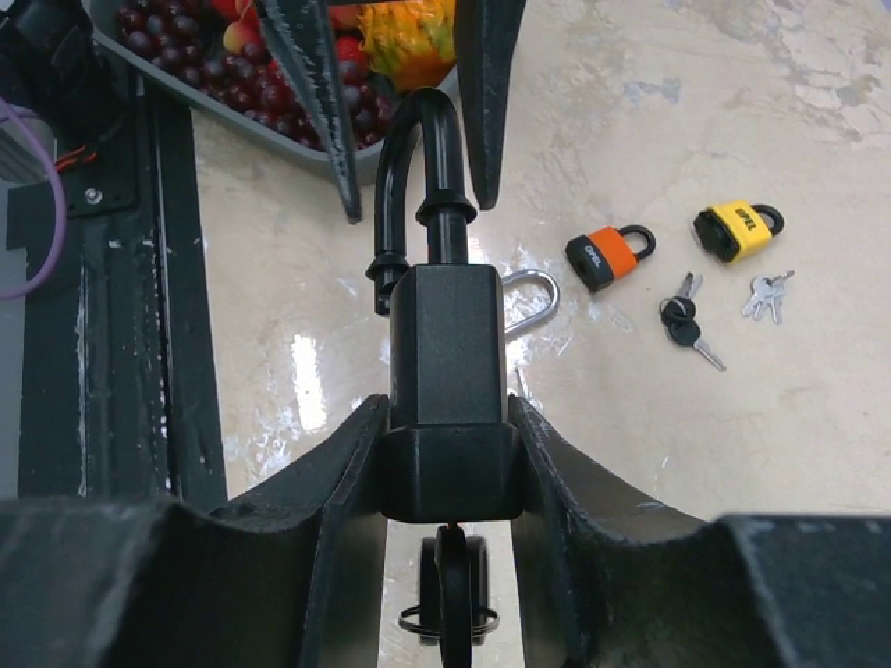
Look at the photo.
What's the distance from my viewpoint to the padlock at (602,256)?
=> 43.6 centimeters from the camera.
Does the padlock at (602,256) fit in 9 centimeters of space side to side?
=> yes
